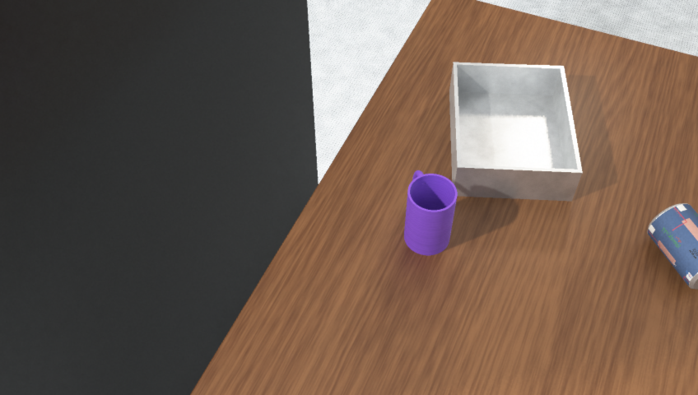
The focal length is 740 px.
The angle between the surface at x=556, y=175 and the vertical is 2 deg.
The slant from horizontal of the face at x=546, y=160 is 0 deg.
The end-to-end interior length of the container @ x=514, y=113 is 23.3 centimeters.
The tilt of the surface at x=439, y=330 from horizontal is 0 deg.
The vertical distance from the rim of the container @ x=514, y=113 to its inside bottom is 6.5 centimeters.
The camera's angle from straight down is 39 deg.
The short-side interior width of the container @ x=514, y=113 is 17.9 centimeters.
